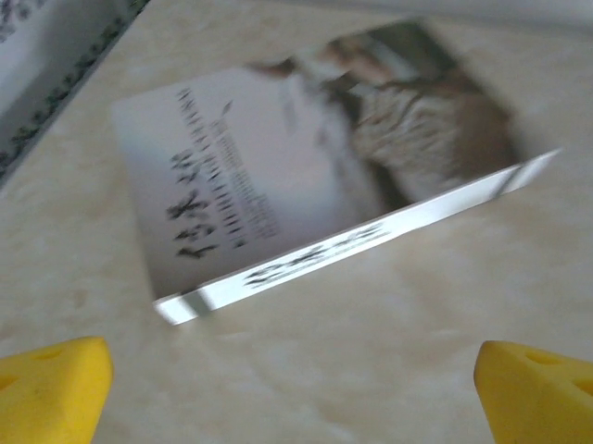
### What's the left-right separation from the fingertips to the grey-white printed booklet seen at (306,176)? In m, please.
0.008 to the right

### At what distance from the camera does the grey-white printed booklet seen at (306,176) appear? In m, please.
0.236

